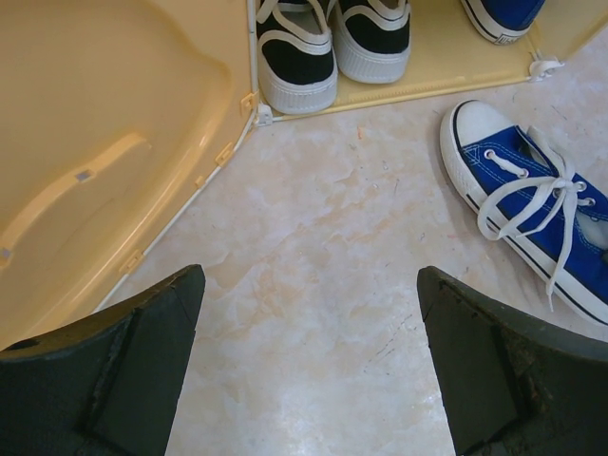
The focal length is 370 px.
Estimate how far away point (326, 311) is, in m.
0.338
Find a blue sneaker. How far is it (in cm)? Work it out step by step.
Position in the image: (516, 176)
Edge pixels: (506, 240), (574, 171)
Size in pixels = √((574 - 506)² + (240 - 171)²) = 97 px
Real size ≈ 8.9 cm
Depth = focal length · real size / size in pixels = 370 · 8.9 / 97 = 33.9 cm
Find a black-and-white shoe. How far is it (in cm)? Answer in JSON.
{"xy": [296, 61], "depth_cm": 32.5}
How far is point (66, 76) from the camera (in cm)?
16.5
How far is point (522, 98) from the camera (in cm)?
42.6
